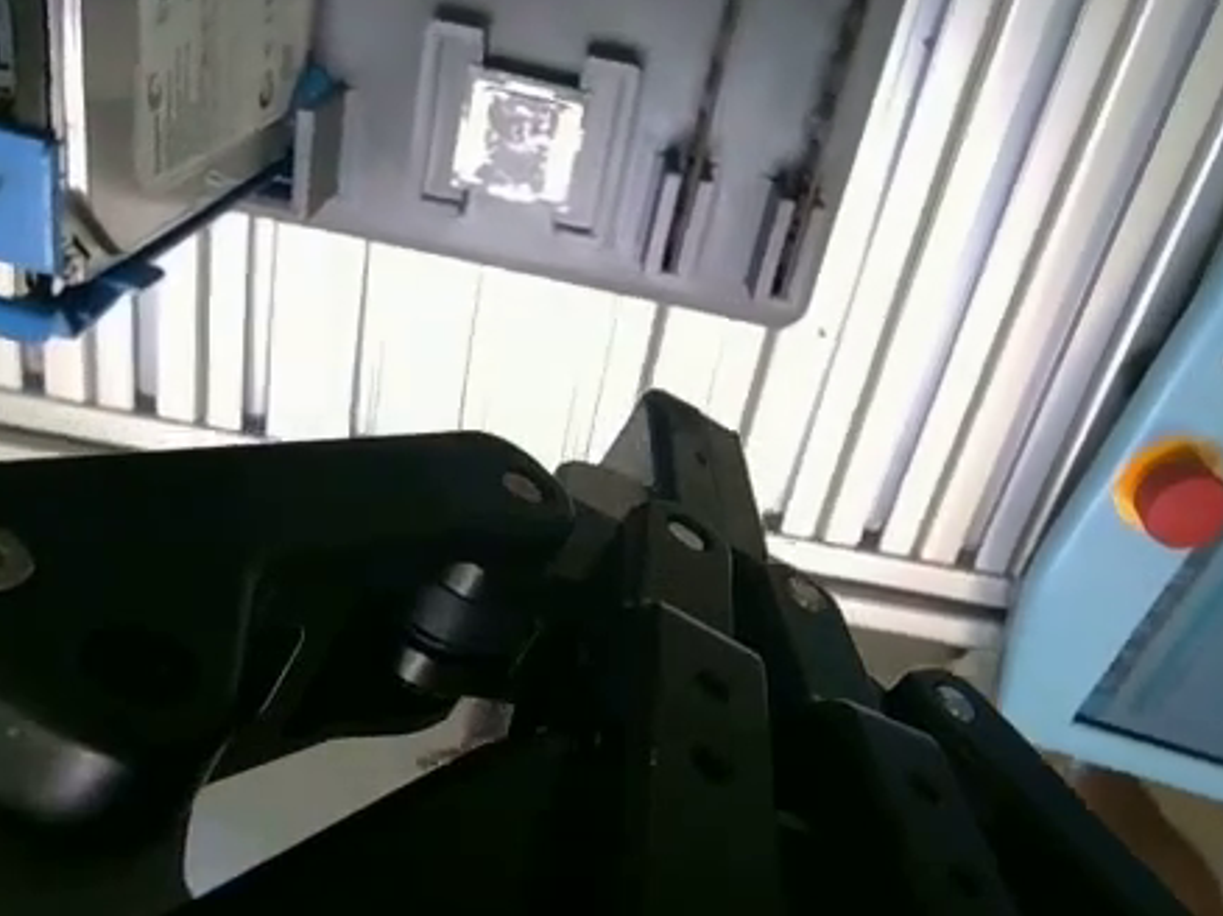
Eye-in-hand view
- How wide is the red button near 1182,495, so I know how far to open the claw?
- 3.1cm wide.
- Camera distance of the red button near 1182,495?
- Depth: 36.0cm.
